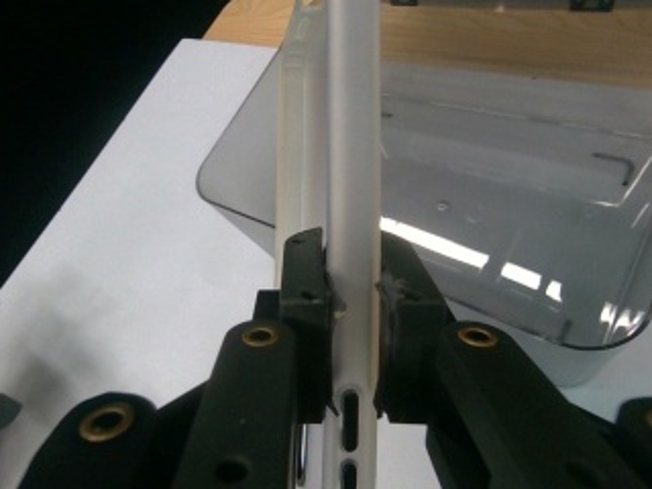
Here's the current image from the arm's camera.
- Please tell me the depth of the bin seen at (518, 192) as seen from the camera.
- 29.5 centimetres
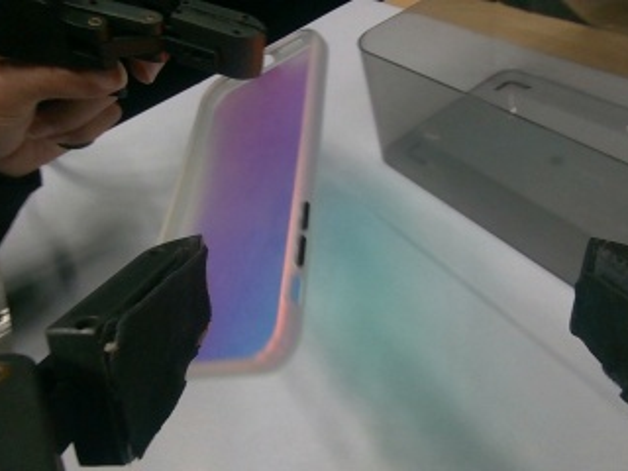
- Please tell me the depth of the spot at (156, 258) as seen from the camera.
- 8.2 centimetres
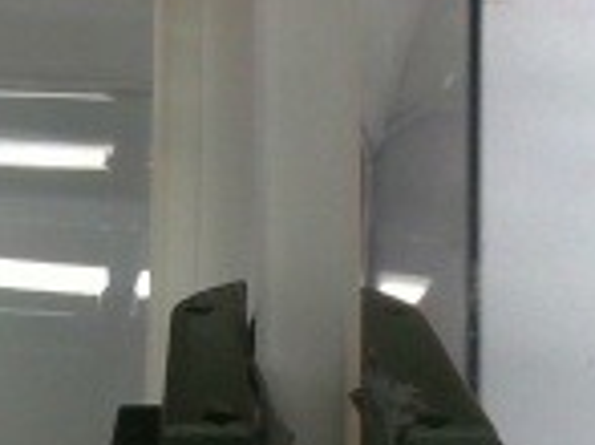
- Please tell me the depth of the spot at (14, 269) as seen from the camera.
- 20.1 centimetres
